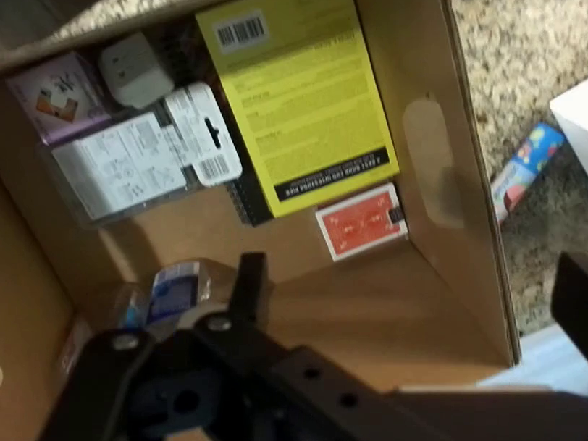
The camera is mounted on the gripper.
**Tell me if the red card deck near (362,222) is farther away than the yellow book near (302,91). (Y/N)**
Y

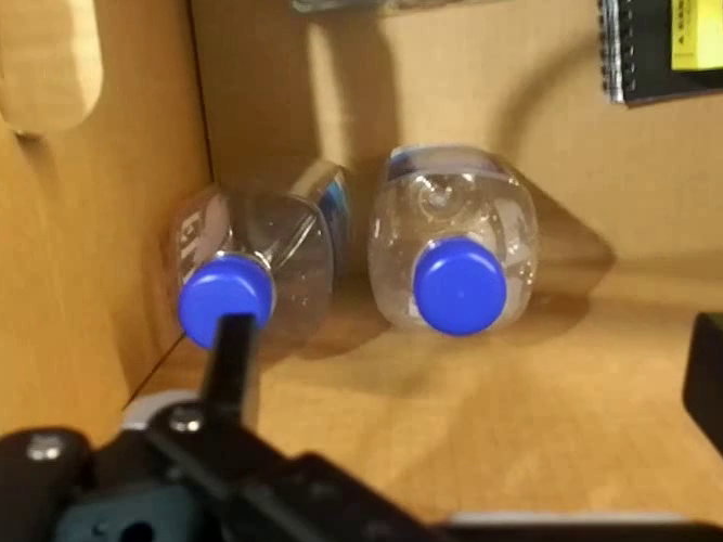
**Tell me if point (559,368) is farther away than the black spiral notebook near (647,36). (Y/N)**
N

